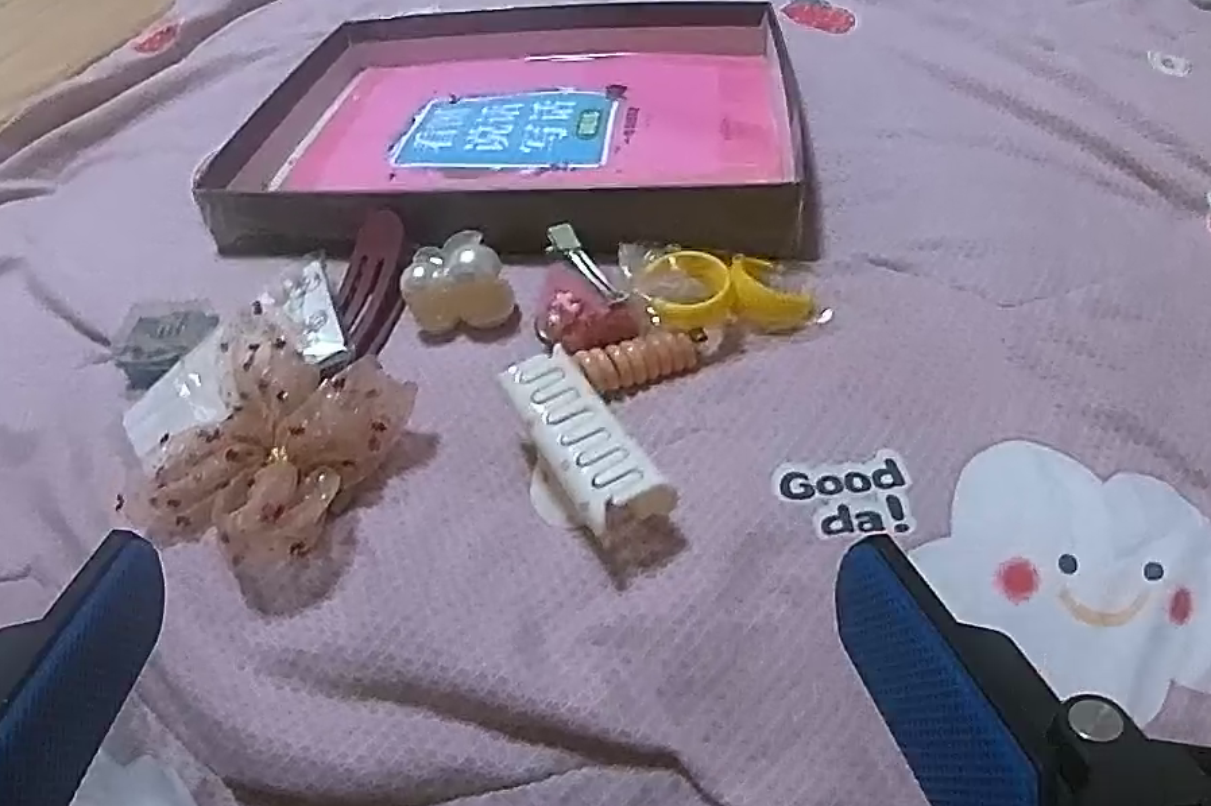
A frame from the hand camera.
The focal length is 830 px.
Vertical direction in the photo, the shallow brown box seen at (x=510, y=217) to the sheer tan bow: down.
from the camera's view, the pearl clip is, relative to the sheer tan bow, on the right.
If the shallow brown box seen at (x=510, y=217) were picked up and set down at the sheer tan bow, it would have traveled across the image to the left.
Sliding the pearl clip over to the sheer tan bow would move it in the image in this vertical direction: down.
